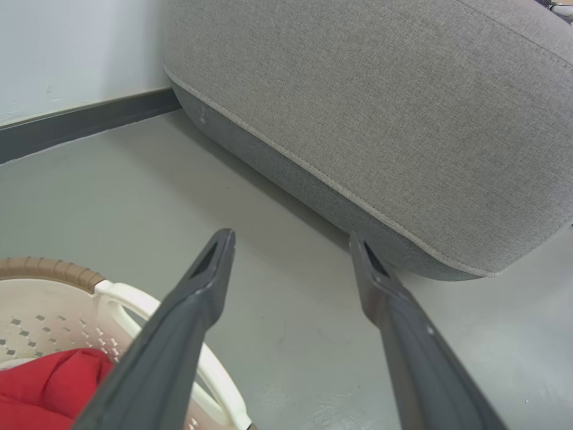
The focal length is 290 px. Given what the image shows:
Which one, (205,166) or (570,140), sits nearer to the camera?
(570,140)

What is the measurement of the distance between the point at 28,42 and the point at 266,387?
475 millimetres

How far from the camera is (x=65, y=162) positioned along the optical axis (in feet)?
1.318

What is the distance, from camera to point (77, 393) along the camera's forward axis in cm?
17.1

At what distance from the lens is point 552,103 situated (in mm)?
231

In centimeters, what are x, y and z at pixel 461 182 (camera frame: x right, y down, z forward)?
(17.3, -3.2, 27.9)

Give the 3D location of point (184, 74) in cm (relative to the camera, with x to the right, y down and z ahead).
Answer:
(-14.0, -19.4, 40.3)

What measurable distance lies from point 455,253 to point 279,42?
0.303 meters

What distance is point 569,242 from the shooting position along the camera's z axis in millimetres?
723

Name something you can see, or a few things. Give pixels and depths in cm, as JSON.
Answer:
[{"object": "jersey", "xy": [43, 388], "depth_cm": 16.6}, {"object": "seat", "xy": [402, 114], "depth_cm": 28.1}, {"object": "dark baseboard", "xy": [25, 143], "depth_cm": 37.8}]

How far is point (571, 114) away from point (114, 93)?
0.566 meters

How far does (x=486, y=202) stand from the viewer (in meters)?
0.277

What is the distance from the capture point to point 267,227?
44.2cm

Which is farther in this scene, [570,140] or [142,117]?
[142,117]

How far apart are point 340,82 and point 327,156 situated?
80 millimetres

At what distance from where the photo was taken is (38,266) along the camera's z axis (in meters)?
0.158

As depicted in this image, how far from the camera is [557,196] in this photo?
25.3 centimetres

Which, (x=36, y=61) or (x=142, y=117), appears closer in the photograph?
(x=36, y=61)
